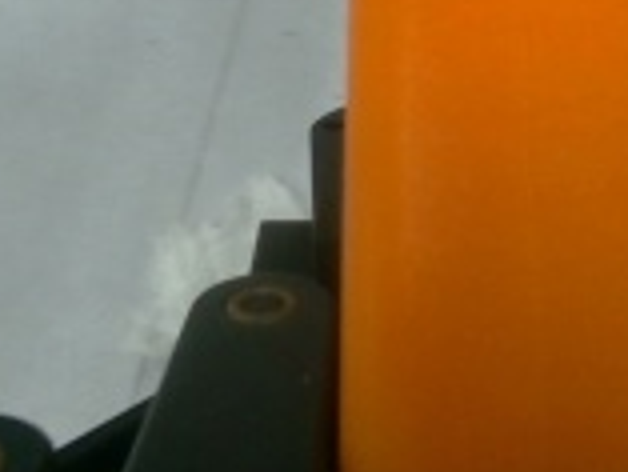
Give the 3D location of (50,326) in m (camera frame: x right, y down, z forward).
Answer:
(-0.053, 0.018, 0.181)

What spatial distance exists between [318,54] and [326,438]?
0.415 feet

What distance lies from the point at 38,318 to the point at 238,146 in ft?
0.18

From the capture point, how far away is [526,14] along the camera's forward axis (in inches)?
2.87

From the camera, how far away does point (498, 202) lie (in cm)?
6.9

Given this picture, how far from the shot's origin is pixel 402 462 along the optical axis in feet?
0.21

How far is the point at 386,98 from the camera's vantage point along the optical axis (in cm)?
7.4

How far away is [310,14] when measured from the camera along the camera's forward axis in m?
0.18

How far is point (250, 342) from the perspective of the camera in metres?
0.08

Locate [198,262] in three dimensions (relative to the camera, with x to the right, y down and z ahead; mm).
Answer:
(-23, 5, 175)

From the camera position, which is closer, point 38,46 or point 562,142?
point 562,142

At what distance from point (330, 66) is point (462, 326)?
125mm

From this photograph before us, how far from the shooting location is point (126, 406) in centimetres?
17.8

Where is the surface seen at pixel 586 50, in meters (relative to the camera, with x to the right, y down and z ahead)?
(0.023, -0.016, 0.073)

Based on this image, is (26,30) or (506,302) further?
(26,30)

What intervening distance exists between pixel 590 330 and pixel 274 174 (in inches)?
4.78

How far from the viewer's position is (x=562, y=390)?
64mm

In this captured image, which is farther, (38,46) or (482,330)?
(38,46)

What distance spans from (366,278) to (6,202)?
133 mm

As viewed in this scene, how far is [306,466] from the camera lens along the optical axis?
0.07m

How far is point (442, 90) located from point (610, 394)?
0.092ft
